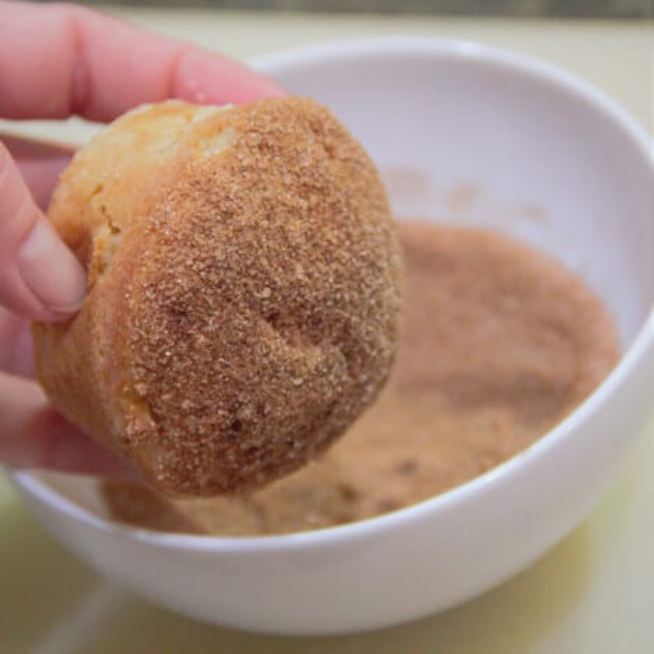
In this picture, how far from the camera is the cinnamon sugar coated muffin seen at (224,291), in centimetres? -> 22.8 centimetres
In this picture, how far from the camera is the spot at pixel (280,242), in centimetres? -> 23.2 centimetres
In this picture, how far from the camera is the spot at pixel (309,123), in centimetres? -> 24.1 centimetres
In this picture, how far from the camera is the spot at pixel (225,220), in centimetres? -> 22.8 centimetres
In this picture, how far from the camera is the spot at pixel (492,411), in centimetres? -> 29.7 centimetres
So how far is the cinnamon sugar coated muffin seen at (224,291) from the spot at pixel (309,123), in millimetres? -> 32 millimetres
